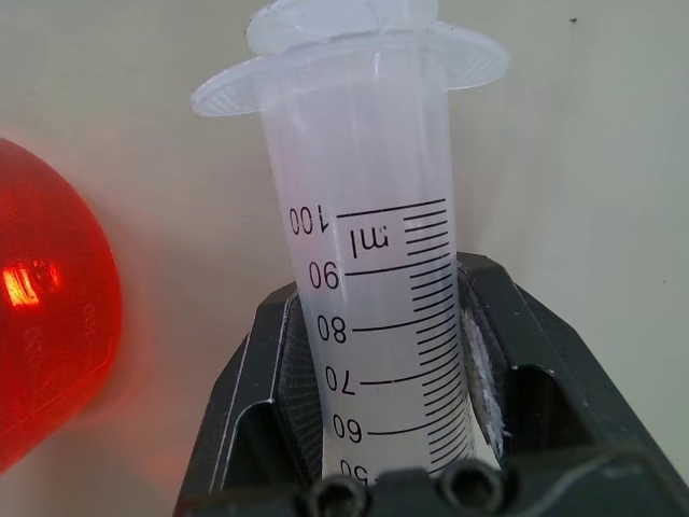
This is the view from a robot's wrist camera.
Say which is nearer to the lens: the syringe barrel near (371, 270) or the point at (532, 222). syringe barrel near (371, 270)
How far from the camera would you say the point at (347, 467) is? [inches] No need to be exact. 3
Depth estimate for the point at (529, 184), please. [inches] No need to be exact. 4
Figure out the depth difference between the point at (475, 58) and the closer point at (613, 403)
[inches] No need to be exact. 1
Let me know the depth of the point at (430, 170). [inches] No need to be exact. 3
